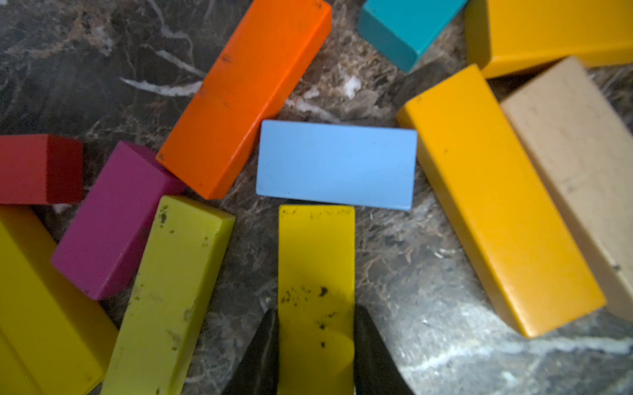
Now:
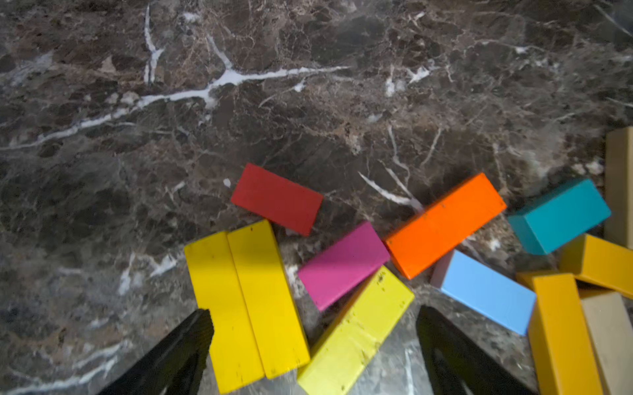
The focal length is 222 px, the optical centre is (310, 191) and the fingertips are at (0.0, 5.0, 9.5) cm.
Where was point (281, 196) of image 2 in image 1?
out of view
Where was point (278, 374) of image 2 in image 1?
out of view
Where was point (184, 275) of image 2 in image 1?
out of view
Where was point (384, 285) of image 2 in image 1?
[171, 225]
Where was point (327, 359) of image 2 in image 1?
[126, 360]
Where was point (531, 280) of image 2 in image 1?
[405, 111]
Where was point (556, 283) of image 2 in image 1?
[446, 93]
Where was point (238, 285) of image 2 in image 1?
out of view
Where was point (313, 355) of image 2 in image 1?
[106, 365]
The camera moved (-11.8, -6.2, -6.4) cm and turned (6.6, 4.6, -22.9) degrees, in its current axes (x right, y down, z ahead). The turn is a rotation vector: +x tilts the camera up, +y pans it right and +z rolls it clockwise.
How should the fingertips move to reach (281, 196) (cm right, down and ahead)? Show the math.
Same point in image 1: out of view, so can't triangulate
Depth ≈ 15.8 cm
Right of the camera = (x − centre x) × depth ÷ focal length = (281 − 310) × 15.8 ÷ 222 = -2.1 cm
Down from the camera = (y − centre y) × depth ÷ focal length = (196 − 191) × 15.8 ÷ 222 = 0.4 cm
From the fingertips = (right, down, depth) − fingertips = (-2.1, 0.4, 15.8) − (0.0, 5.0, 9.5) = (-2.1, -4.6, 6.3) cm
Between the fingers? no
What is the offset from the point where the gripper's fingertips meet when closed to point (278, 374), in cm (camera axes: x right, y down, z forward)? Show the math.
Same point in image 1: out of view, so can't triangulate
Depth ≈ 14.2 cm
Right of the camera ≈ -2.1 cm
Down from the camera ≈ 11.0 cm
From the fingertips = (right, down, depth) − fingertips = (-2.1, 11.0, 14.2) − (0.0, 5.0, 9.5) = (-2.1, 6.0, 4.7) cm
Between the fingers? no
